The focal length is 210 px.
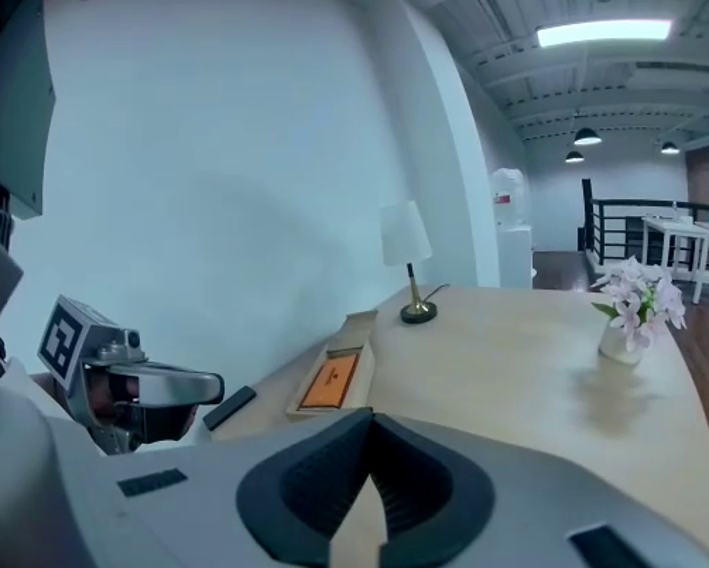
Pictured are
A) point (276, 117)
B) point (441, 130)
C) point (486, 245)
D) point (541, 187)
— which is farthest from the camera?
point (541, 187)

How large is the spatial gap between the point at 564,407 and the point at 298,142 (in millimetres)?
1019

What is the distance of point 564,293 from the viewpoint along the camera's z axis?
52.7 centimetres

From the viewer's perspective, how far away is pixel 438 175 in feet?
3.472

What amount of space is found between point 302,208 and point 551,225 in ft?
18.115

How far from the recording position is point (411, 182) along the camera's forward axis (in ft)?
3.617

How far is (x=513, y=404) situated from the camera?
0.280 meters

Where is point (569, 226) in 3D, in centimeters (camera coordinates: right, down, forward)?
(464.1, -140.9, 330.1)

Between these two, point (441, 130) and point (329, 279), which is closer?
point (329, 279)

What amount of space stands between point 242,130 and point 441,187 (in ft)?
3.158

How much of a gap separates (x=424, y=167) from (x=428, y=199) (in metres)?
0.186

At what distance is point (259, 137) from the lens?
611 mm

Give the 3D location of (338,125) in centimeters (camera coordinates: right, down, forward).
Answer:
(-8.0, -66.6, 80.1)

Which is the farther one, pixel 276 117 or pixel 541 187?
pixel 541 187

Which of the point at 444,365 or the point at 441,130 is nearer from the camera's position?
the point at 444,365

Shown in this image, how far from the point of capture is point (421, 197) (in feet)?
3.816

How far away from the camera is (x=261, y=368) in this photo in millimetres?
613

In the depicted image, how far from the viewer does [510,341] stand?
435mm

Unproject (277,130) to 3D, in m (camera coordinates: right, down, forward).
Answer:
(-0.270, -0.525, 0.647)

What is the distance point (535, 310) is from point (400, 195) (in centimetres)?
81.0

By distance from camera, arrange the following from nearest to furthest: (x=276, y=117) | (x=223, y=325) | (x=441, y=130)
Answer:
(x=223, y=325)
(x=276, y=117)
(x=441, y=130)

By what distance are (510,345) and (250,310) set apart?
714mm

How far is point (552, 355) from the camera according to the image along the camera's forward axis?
0.334 m
